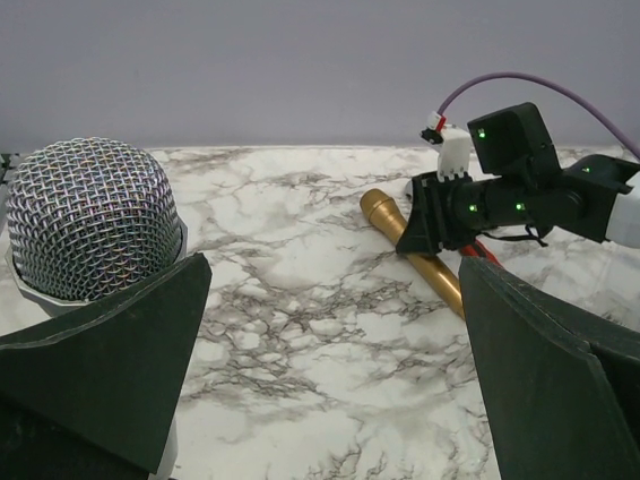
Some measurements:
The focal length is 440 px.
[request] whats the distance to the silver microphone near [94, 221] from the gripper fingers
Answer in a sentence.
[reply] It measures 7.3 cm.
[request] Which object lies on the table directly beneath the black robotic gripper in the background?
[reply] A gold microphone
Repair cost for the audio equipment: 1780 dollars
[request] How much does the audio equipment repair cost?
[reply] The repair costs 1780 dollars.
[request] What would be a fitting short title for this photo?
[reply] Robot workspace on marbled tabletop
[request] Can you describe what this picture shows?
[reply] A marble-patterned table is seen between two dark gripper jaws, with a silver mesh microphone head close up on the left and another black robotic gripper at a gold microphone on the right.
